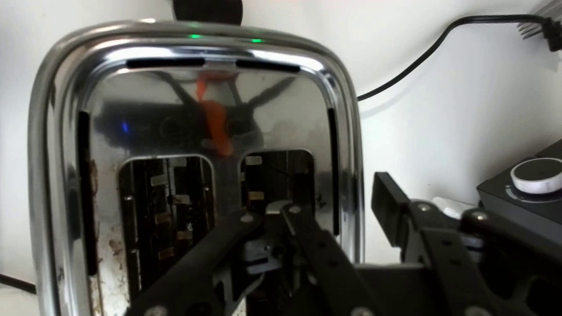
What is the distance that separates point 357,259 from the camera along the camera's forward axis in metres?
0.181

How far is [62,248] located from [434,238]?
15.7 cm

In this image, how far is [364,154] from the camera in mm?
343

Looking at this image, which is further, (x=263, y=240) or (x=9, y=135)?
(x=9, y=135)

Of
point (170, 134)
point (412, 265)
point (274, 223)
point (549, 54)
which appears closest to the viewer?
point (412, 265)

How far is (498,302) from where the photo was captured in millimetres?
75

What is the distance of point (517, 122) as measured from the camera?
0.352 meters

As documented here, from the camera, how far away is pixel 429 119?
1.129 ft

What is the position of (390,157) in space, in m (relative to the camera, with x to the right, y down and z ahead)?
(0.115, -0.002, 0.346)

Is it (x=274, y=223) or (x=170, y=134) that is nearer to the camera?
(x=274, y=223)

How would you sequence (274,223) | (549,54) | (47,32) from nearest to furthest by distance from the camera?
(274,223) → (47,32) → (549,54)

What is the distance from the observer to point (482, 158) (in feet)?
1.163

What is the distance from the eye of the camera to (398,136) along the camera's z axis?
0.344 m

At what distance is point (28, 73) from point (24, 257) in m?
0.181

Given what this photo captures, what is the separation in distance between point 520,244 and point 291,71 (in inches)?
4.99

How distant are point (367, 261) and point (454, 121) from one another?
0.592 ft

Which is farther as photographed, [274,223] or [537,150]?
[537,150]

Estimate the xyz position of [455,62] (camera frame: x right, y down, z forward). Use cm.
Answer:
(18.1, -10.2, 33.9)

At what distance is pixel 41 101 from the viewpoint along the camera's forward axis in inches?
5.76

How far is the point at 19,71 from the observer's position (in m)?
0.300

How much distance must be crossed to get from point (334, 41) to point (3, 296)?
424 millimetres

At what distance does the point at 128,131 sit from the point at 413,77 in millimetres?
287

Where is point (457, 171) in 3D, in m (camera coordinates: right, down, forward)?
(0.192, 0.013, 0.354)
